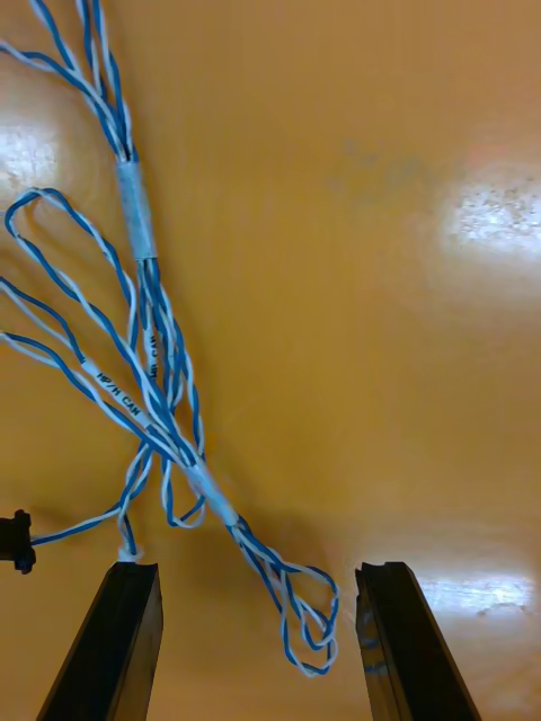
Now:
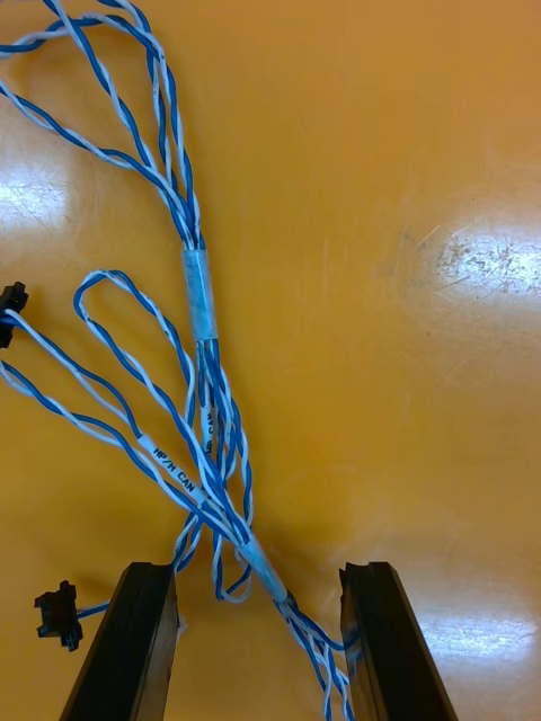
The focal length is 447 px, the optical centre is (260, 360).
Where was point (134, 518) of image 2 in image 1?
[85, 447]
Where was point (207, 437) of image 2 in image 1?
[151, 361]
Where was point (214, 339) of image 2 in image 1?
[153, 258]
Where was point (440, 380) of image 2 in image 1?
[392, 300]
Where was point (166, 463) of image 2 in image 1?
[110, 387]
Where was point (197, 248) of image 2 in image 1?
[130, 160]
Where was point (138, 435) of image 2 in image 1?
[81, 359]
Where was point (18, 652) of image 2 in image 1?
out of view
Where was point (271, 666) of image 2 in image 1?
[231, 594]
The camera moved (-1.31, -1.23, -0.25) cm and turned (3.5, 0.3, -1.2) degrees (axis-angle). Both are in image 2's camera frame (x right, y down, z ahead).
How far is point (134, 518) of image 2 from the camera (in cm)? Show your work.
Match in image 1: (85, 447)
Lens distortion: small
Corrected for the turn = (85, 447) rotated by (-3.5, -0.3, 1.2) degrees = (78, 472)
Parallax in x = 78 - 134 = -56 px
Pixels from centre = 78 - 260 = -182 px
Depth = (focal length * move right - pixels from centre * move ahead) / parallax = (447 * (-1.31) - (-182) * (-0.25)) / (-56) = (-585.57 - 45.5) / (-56) = -631.07 / (-56) = 11.3 cm
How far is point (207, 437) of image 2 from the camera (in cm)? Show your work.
Match in image 1: (151, 361)
Lens distortion: small
Corrected for the turn = (151, 361) rotated by (-3.5, -0.3, 1.2) degrees = (148, 386)
Parallax in x = 148 - 207 = -59 px
Pixels from centre = 148 - 260 = -112 px
Depth = (focal length * move right - pixels from centre * move ahead) / parallax = (447 * (-1.31) - (-112) * (-0.25)) / (-59) = (-585.57 - 28) / (-59) = -613.57 / (-59) = 10.4 cm
